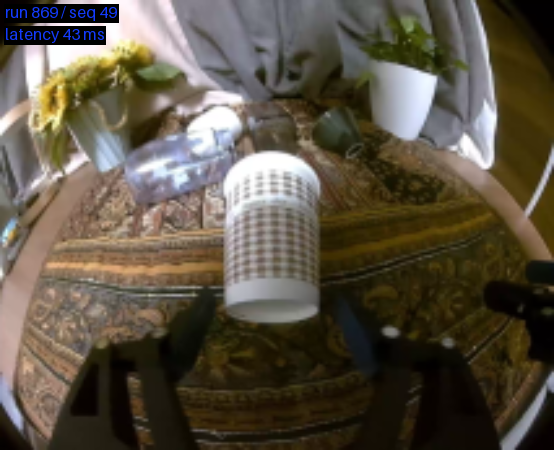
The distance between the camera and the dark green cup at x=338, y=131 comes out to 24.7 centimetres.
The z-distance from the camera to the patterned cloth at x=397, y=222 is 18.4 centimetres.
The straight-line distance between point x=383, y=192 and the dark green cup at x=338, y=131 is 10.2 centimetres.
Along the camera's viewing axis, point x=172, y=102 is 39.4 centimetres out.
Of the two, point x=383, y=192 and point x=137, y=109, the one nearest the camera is point x=383, y=192.
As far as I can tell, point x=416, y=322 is 11.7 centimetres from the camera.
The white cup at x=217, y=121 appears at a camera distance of 26.9 centimetres.
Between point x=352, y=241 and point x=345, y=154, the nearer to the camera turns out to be point x=352, y=241.
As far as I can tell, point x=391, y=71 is 24.0 centimetres from the camera.
